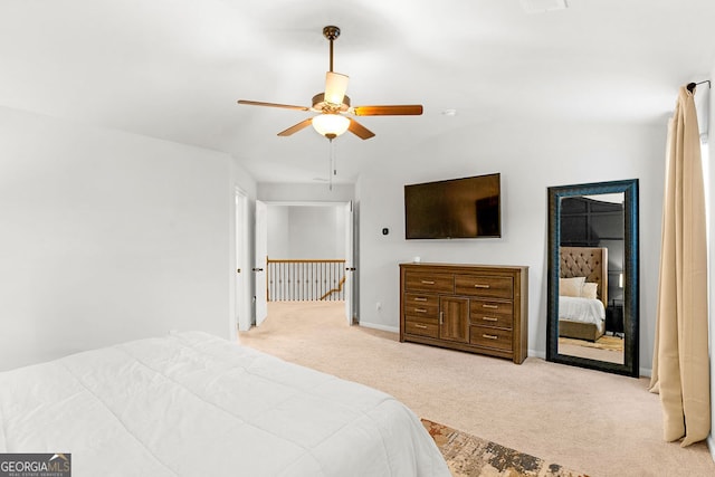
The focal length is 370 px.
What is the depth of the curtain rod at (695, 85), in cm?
240.7
